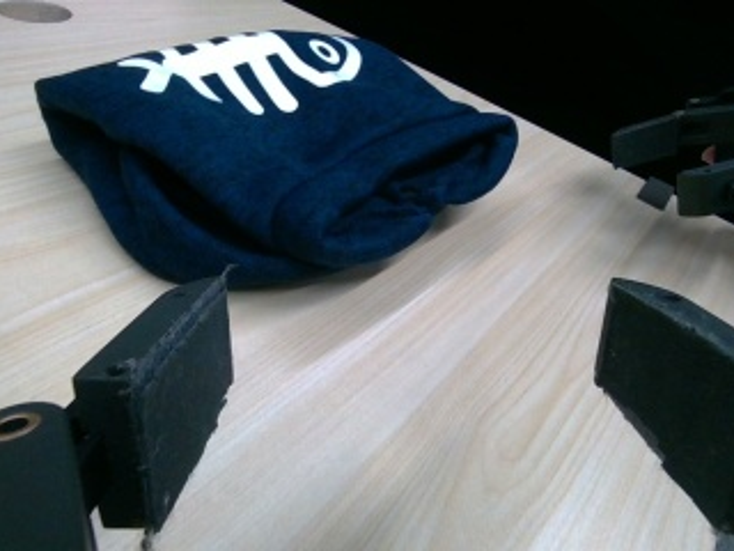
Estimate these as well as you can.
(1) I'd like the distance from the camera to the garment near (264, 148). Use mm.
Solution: 222 millimeters
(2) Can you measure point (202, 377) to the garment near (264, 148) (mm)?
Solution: 157 millimeters
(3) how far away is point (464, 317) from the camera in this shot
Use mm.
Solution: 226 millimeters
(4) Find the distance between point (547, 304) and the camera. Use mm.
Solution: 246 millimeters
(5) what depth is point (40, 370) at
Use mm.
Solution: 164 millimeters
